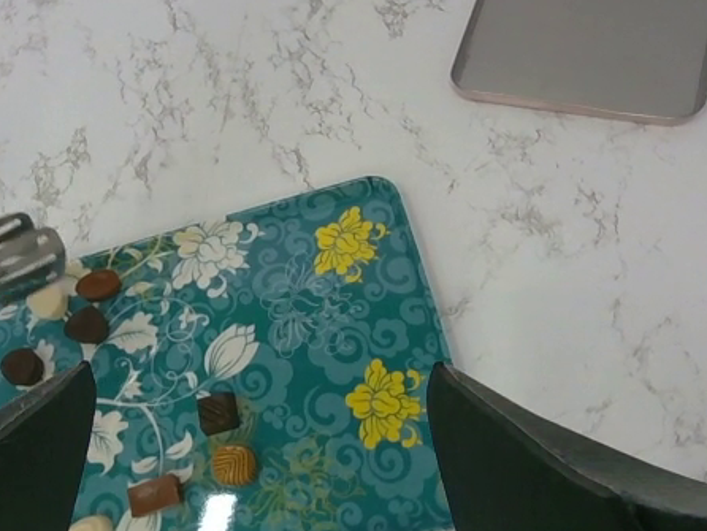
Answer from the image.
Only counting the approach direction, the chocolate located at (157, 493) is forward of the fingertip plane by 3.6in.
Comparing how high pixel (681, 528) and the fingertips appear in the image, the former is lower.
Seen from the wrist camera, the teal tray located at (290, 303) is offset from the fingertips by 0.9in right.
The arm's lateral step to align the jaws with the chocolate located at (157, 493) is 2.8in left.
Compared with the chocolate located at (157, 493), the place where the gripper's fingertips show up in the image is higher.
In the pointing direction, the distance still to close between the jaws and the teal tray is 8.7in.
